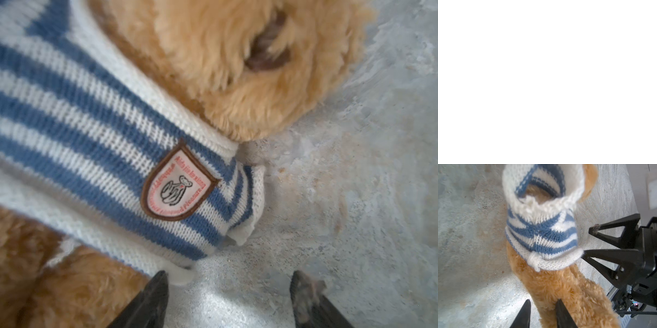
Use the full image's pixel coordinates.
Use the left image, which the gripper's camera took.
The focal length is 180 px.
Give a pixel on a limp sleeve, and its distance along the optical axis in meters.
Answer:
(246, 204), 0.124 meters

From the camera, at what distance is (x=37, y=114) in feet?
0.246

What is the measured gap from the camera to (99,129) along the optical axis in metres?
0.081

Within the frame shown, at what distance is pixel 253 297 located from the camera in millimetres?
130

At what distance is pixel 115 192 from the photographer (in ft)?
0.303

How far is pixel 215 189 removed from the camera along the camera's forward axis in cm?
11.1

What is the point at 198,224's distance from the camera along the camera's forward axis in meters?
0.113

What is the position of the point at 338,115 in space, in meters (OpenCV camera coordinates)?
(0.095, -0.035, 0.145)

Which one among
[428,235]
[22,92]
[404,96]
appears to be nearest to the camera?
[22,92]

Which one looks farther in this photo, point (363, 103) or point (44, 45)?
point (363, 103)

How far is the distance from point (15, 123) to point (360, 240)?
0.193m

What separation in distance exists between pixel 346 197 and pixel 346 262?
0.042 metres

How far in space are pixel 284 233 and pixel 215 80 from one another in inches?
4.41

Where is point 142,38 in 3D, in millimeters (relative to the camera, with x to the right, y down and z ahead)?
(-30, -46, 78)

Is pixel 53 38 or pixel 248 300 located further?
pixel 248 300

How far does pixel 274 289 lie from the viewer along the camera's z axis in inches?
5.05

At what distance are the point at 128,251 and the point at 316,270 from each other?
0.124 meters

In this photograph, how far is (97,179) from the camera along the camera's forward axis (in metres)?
0.088
